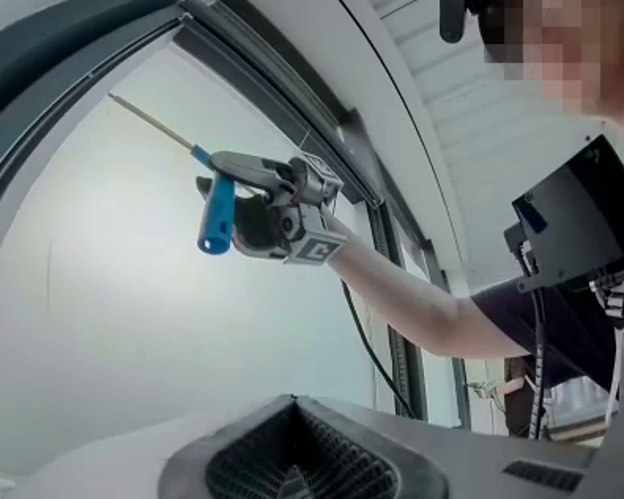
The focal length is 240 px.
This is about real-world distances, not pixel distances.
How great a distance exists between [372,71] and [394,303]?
52.20 inches

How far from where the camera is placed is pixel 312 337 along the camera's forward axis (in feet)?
1.59

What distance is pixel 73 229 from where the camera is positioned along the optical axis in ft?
0.63

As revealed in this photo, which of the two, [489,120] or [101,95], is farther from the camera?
[489,120]

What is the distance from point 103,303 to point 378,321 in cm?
65.1

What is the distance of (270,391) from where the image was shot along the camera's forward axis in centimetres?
35.1

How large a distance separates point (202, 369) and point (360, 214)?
736 millimetres

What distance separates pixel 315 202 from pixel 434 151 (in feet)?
5.80

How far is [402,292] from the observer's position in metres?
0.29

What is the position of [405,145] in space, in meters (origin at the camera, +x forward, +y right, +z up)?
(1.530, 0.630, 0.706)

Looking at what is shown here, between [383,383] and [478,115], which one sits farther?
[478,115]

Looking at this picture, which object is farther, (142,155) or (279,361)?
(279,361)

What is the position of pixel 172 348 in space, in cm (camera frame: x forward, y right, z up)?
(25.2, -17.5, -12.2)

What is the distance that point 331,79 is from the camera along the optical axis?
1145 mm

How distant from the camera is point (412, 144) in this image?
1518 millimetres

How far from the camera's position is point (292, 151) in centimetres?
65.4

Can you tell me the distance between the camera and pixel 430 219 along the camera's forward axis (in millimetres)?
2198

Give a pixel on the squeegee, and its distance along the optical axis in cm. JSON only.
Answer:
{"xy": [216, 213], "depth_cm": 20.6}
